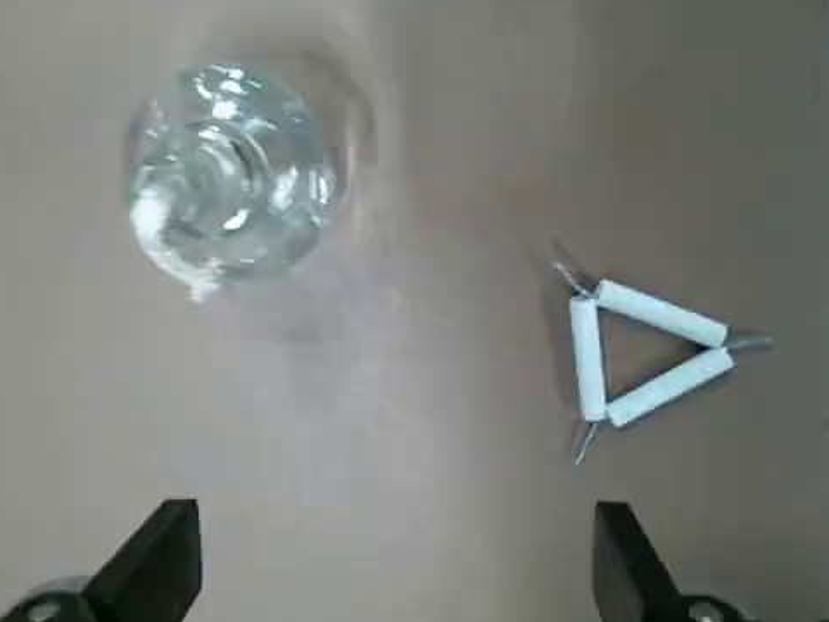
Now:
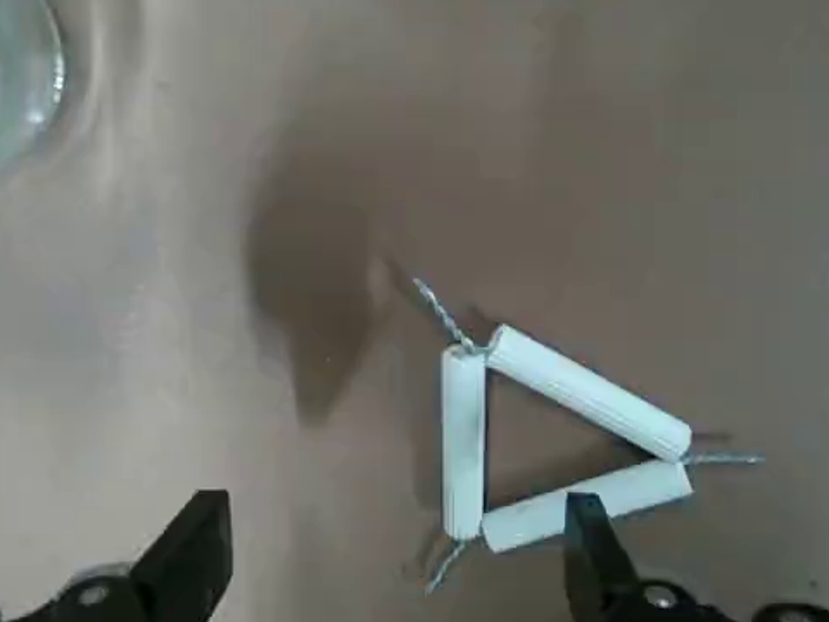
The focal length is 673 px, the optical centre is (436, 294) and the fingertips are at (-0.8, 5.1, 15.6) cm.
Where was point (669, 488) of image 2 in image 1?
[719, 365]
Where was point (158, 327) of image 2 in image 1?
[390, 319]
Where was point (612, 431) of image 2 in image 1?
[677, 334]
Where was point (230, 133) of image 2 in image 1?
[432, 191]
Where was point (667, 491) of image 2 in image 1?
[718, 367]
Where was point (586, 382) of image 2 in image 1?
[658, 308]
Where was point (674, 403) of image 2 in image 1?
[713, 312]
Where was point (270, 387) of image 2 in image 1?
[462, 343]
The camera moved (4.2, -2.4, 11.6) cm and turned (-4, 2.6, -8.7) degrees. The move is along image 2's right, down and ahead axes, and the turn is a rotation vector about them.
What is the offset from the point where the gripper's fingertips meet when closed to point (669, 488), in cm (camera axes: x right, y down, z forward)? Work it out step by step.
Same point in image 1: (719, 365)
Lens distortion: small
Corrected for the turn = (719, 365) rotated by (4, -2.6, 8.7) degrees = (672, 356)
Disparity in y = 356 − 488 = -132 px
Pixels from centre = 356 − 294 = 62 px
Depth = (focal length × move down − pixels from centre × move ahead) ÷ disparity = (673 × (-2.4) − 62 × 11.6) ÷ (-132) = (-1615.2 − 719.2) ÷ (-132) = -2334.4 ÷ (-132) = 17.7 cm
Right of the camera = (x − centre x) × depth ÷ focal length = (669 − 436) × 17.7 ÷ 673 = 6.1 cm
Down from the camera = (y − centre y) × depth ÷ focal length = (488 − 294) × 17.7 ÷ 673 = 5.1 cm
Offset = (right, down, depth) − fingertips = (6.1, 5.1, 17.7) − (-0.8, 5.1, 15.6) = (6.9, 0.0, 2.1) cm
Between the fingers? no
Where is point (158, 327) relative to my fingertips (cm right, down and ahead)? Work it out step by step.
Same point in image 1: (390, 319)
Lens distortion: small
Corrected for the turn = (390, 319) rotated by (4, -2.6, 8.7) degrees = (360, 263)
Disparity in x = 360 − 158 = 202 px
Pixels from centre = 360 − 436 = -76 px
Depth = (focal length × move right − pixels from centre × move ahead) ÷ disparity = (673 × 4.2 − (-76) × 11.6) ÷ 202 = (2826.6 − (-881.6)) ÷ 202 = 3708.2 ÷ 202 = 18.4 cm
Right of the camera = (x − centre x) × depth ÷ focal length = (158 − 436) × 18.4 ÷ 673 = -7.6 cm
Down from the camera = (y − centre y) × depth ÷ focal length = (327 − 294) × 18.4 ÷ 673 = 0.9 cm
Offset = (right, down, depth) − fingertips = (-7.6, 0.9, 18.4) − (-0.8, 5.1, 15.6) = (-6.8, -4.2, 2.8) cm
Between the fingers? no
